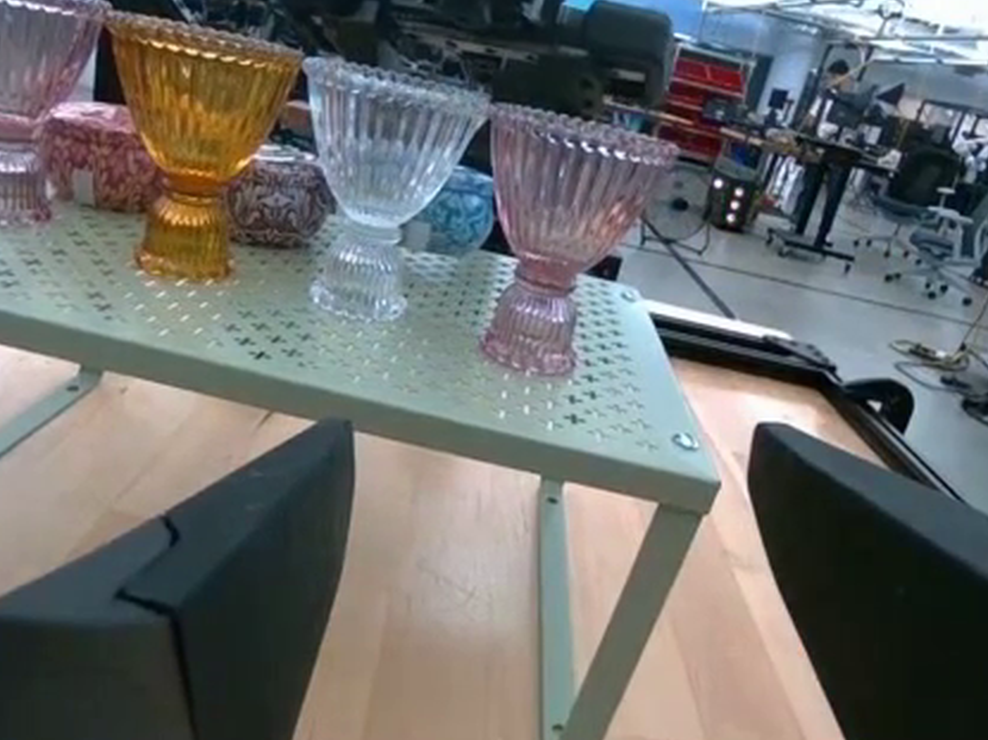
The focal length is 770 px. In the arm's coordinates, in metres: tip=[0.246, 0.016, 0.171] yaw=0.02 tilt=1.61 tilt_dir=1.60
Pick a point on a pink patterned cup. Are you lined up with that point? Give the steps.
Pink patterned cup: at (579, 170)
Spot straight below the gripper: below the picture
Gap right in the picture ≈ 0.014 m
Gap up in the picture ≈ 0.155 m
Picture right, in the arm's axes = (cos(yaw), sin(yaw)) = (cos(0.02), sin(0.02)) = (1.000, 0.020)
Picture up, in the arm's axes = (-sin(yaw), cos(yaw)) = (-0.020, 1.000)
Move = gap right * picture right + gap up * picture up = 0.014 * (1.000, 0.020) + 0.155 * (-0.020, 1.000) = (0.011, 0.155) m
Target = tip + move = (0.246, 0.016) + (0.011, 0.155) = (0.257, 0.171) m
Length of the move = sqrt(0.011^2 + 0.155^2) = 0.155 m
Lined up (within 0.02 m)? 0.155 >= 0.02, so no
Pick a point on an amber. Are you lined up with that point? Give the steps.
Amber: at (203, 77)
Spot straight below the gripper: below the picture
Gap right in the picture ≈ -0.115 m
Gap up in the picture ≈ 0.174 m
Picture right, in the arm's axes = (cos(yaw), sin(yaw)) = (cos(0.02), sin(0.02)) = (1.000, 0.020)
Picture up, in the arm's axes = (-sin(yaw), cos(yaw)) = (-0.020, 1.000)
Move = gap right * picture right + gap up * picture up = -0.115 * (1.000, 0.020) + 0.174 * (-0.020, 1.000) = (-0.118, 0.172) m
Target = tip + move = (0.246, 0.016) + (-0.118, 0.172) = (0.128, 0.188) m
Length of the move = sqrt((-0.118)^2 + 0.172^2) = 0.209 m
Lined up (within 0.02 m)? 0.209 >= 0.02, so no
